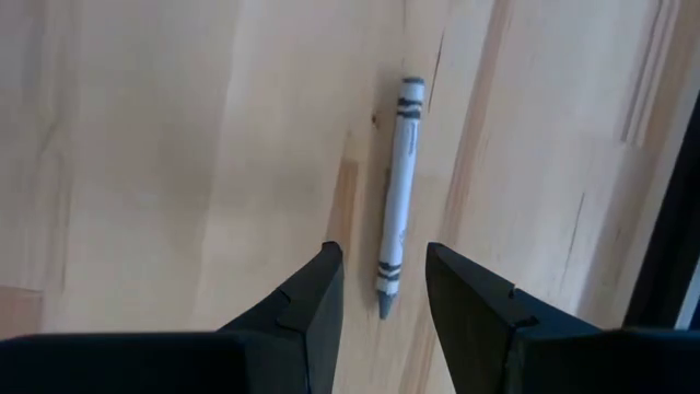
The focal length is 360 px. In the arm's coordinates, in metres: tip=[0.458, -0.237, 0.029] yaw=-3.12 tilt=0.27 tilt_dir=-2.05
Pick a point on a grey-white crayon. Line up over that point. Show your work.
Grey-white crayon: at (397, 207)
Spot straight below the gripper: (373, 236)
Gap right in the picture ≈ 0.007 m
Gap up in the picture ≈ 0.012 m
Picture right, in the arm's axes = (cos(yaw), sin(yaw)) = (cos(-3.12), sin(-3.12)) = (-1.000, -0.022)
Picture up, in the arm's axes = (-sin(yaw), cos(yaw)) = (0.022, -1.000)
Move = gap right * picture right + gap up * picture up = 0.007 * (-1.000, -0.022) + 0.012 * (0.022, -1.000) = (-0.007, -0.012) m
Target = tip + move = (0.458, -0.237) + (-0.007, -0.012) = (0.451, -0.249) m
Distance to move = sqrt((-0.007)^2 + (-0.012)^2) = 0.014 m
Lined up already (within 0.02 m)? 0.014 < 0.02, so yes
